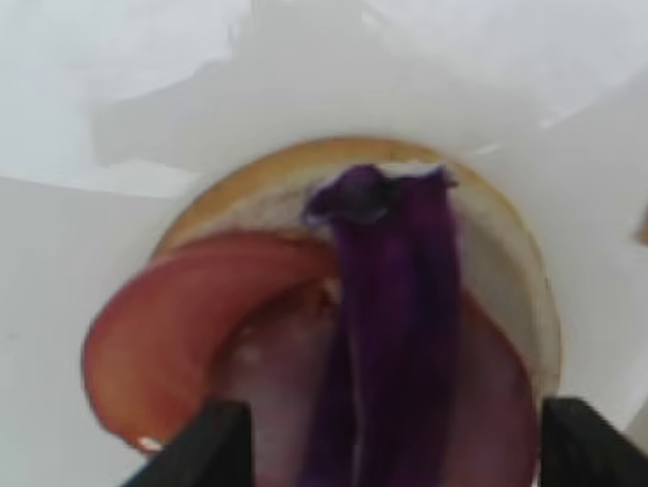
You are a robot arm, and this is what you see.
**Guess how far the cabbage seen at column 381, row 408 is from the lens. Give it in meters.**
0.141 m.

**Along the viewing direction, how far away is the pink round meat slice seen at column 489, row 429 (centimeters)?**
15.6 cm.

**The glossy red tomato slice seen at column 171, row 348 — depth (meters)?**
0.164 m.

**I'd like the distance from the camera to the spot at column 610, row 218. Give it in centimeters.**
18.0 cm.

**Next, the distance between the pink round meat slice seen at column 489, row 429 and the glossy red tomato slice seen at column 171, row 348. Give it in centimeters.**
6.1 cm.

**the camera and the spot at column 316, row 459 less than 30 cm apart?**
Yes.

